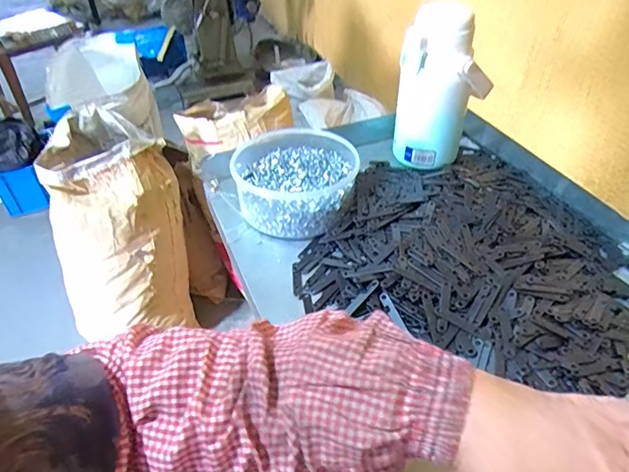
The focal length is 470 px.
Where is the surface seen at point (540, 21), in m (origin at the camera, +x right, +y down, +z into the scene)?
(0.685, -0.649, 1.433)

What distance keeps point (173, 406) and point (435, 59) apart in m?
0.477

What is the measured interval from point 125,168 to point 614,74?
1.308 metres

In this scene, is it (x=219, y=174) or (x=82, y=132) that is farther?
(x=82, y=132)

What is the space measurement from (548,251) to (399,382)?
1.048 ft

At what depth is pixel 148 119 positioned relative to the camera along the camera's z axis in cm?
156.0

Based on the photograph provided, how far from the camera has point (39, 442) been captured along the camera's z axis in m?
0.232

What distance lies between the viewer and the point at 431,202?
21.63 inches

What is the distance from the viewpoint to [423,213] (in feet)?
1.753

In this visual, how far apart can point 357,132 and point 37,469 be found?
1.907 feet

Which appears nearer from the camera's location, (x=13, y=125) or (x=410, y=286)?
(x=410, y=286)

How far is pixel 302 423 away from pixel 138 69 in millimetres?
1574

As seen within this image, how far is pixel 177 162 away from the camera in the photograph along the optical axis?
1.529 m

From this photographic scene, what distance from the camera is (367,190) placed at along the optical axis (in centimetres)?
60.3

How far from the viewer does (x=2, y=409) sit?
227 mm

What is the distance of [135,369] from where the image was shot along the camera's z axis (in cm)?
28.4

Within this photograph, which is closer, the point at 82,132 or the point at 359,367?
the point at 359,367

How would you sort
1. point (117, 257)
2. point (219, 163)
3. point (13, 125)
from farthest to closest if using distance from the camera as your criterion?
point (13, 125) > point (117, 257) > point (219, 163)

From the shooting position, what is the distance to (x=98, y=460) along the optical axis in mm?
256

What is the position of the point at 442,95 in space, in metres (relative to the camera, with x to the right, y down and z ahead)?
(0.157, -0.173, 0.582)

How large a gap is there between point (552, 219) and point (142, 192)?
1025mm

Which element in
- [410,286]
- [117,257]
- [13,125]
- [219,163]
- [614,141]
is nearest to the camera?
[410,286]

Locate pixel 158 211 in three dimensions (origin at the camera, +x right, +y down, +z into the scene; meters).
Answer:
(-0.412, -0.066, 1.248)
